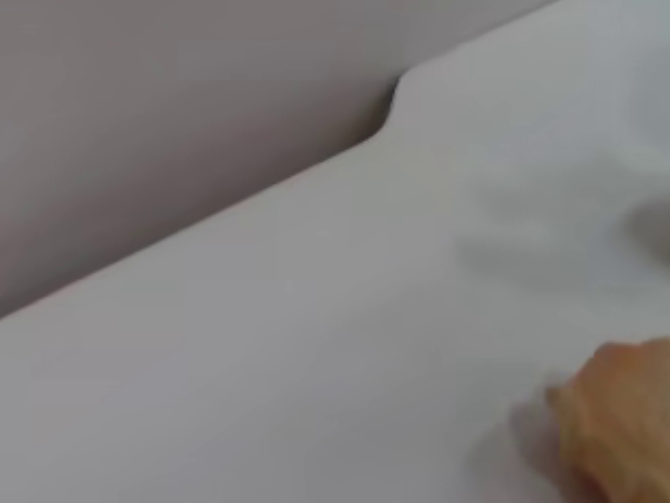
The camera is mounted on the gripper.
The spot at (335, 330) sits 43.9 cm from the camera.
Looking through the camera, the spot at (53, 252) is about 44.9 cm away.
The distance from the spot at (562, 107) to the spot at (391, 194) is 11.1 cm.
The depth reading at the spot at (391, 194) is 49.8 cm.
